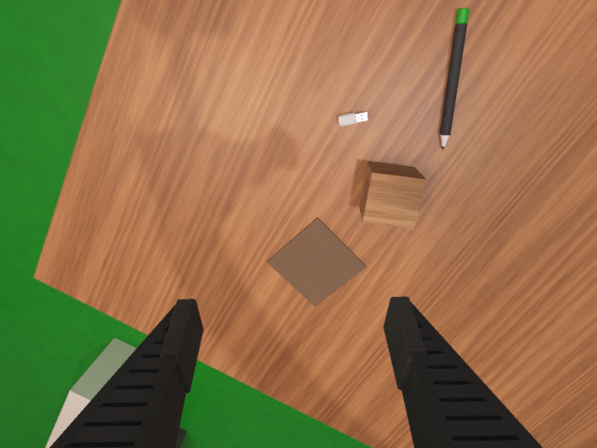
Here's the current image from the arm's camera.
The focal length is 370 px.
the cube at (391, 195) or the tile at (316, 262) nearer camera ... the cube
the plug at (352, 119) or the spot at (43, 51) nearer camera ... the plug at (352, 119)
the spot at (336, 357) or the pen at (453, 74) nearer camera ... the pen at (453, 74)
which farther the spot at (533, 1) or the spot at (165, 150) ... the spot at (165, 150)
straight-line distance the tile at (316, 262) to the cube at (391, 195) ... 0.13 m
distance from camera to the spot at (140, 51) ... 0.37 m
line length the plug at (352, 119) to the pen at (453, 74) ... 0.10 m
